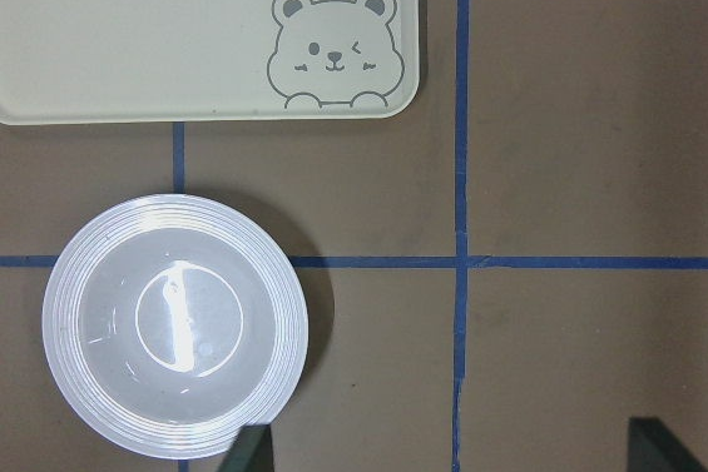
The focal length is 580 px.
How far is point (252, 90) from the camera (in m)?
0.496
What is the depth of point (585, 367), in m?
0.504
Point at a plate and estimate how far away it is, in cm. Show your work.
Position in the image: (177, 333)
Edges: (64, 396), (282, 254)
Apparent size = √((282 − 64)² + (396 − 254)²) = 260 px
Real size ≈ 22.1 cm
Distance from the camera = focal length × real size / apparent size = 580 × 22.1 / 260 = 49.3 cm
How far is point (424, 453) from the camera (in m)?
0.514
